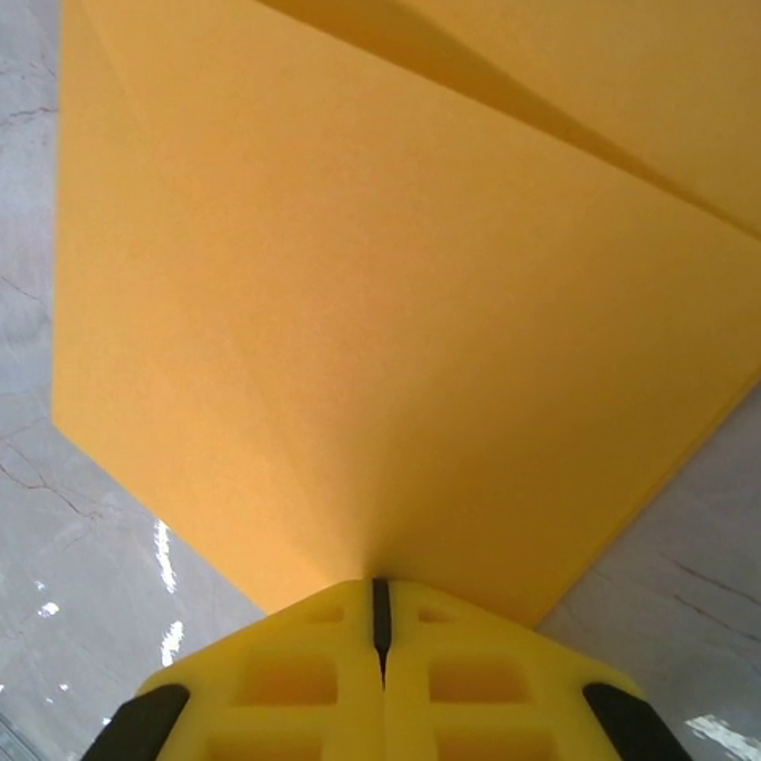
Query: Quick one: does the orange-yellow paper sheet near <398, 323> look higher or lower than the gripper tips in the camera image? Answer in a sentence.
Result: In the camera image, the orange-yellow paper sheet near <398, 323> appears higher than the gripper tips.
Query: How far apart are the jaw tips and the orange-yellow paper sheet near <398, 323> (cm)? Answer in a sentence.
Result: Measured from the fingertips, the orange-yellow paper sheet near <398, 323> is 4.7 centimeters away.
